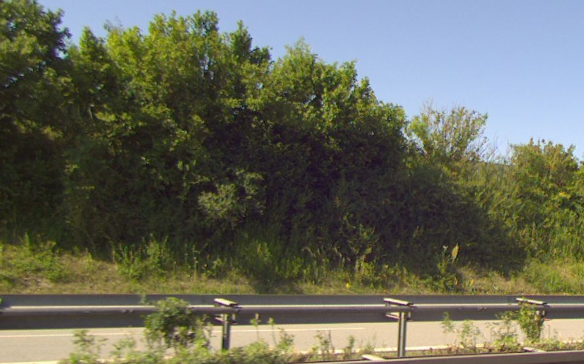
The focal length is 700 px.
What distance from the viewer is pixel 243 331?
6.53m

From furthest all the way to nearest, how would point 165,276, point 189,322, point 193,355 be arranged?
point 165,276 → point 189,322 → point 193,355

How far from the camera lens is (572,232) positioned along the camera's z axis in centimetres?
3198

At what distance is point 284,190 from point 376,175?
4.01 metres

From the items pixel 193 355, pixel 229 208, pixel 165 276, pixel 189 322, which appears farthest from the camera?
pixel 229 208

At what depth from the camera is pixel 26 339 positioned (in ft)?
31.2

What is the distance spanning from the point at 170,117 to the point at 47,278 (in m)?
6.83

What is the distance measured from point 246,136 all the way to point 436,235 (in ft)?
28.5

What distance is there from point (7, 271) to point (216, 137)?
8.45 m

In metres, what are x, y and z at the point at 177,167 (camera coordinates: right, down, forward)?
(-3.63, -0.39, 23.68)

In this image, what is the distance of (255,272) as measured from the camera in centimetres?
2308

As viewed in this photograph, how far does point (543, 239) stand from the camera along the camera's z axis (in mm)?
31116

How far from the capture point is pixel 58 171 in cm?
2336

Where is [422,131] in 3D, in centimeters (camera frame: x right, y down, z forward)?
(559, -206, 2971)

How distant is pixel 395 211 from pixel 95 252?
11685 mm

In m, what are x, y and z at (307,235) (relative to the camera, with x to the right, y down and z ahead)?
(0.58, 1.84, 25.15)

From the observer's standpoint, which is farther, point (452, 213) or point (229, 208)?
point (452, 213)

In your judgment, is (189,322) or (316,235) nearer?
(189,322)

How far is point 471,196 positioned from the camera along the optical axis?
28.9 m

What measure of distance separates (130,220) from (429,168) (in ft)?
39.5

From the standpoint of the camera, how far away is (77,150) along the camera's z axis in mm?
22435

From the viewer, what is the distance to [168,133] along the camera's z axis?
24146 millimetres
